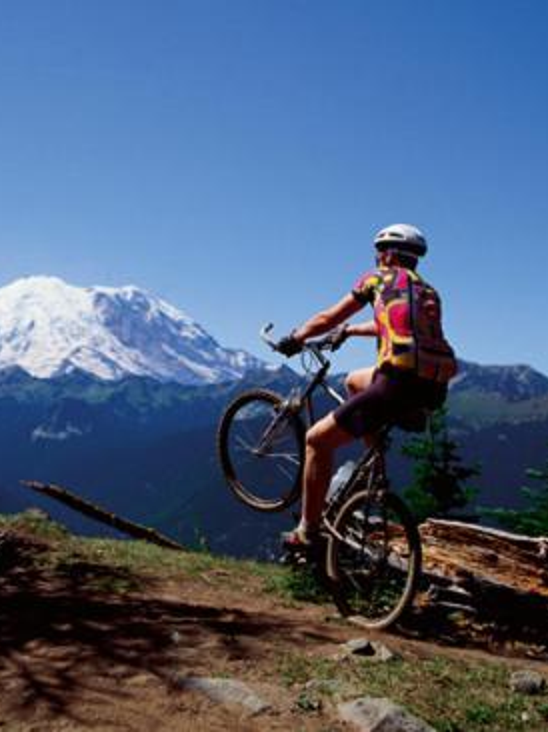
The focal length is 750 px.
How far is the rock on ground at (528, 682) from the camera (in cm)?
631.6
